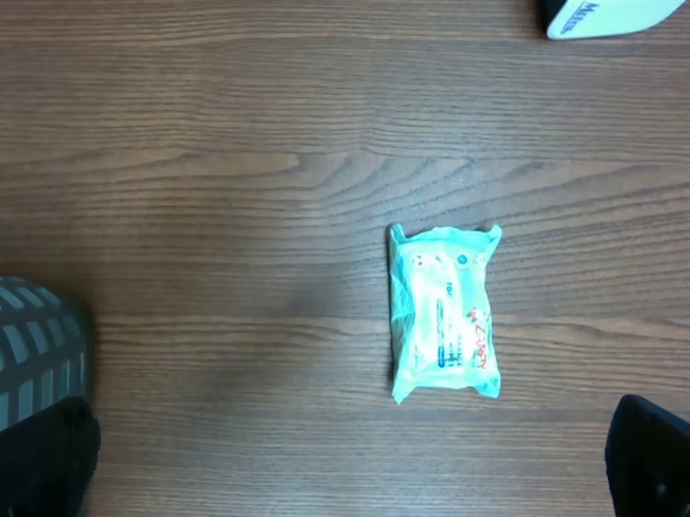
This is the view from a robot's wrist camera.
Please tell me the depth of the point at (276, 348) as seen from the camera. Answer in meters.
0.351m.

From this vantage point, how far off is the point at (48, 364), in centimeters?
24.5cm.

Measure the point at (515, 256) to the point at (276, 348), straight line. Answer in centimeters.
19.5cm.

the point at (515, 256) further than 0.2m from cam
Yes.

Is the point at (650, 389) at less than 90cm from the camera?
Yes.

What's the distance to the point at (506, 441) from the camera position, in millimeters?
366mm.

